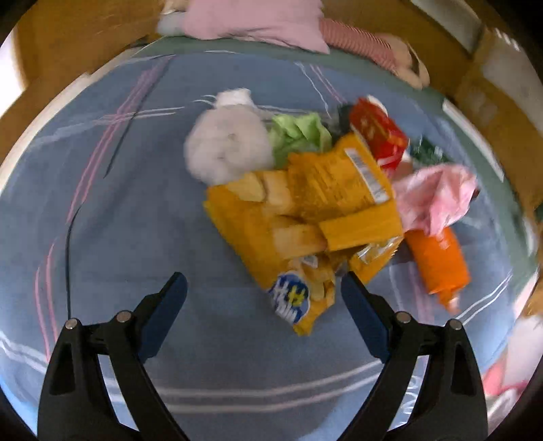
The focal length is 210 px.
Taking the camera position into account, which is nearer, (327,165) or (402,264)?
(327,165)

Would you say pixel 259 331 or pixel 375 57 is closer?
pixel 259 331

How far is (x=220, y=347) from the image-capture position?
0.119m

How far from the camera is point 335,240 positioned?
0.340 ft

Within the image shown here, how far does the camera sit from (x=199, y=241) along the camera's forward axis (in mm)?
153

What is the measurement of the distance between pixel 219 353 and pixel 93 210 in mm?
165

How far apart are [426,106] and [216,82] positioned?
2.380ft

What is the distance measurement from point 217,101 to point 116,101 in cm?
18.8

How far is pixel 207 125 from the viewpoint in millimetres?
143

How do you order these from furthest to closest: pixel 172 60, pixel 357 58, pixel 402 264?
1. pixel 357 58
2. pixel 172 60
3. pixel 402 264

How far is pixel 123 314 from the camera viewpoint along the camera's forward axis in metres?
0.064

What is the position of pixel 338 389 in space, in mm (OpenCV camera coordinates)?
(58, 131, 110)

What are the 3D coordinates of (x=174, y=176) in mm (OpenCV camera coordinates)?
(-82, -39, 178)

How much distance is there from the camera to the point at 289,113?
0.845 ft

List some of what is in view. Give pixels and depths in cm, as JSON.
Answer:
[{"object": "yellow chip bag", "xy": [305, 216], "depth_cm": 11.5}]

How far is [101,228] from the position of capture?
0.141 metres

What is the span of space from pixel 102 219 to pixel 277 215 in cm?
15.3

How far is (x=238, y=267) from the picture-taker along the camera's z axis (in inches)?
5.86
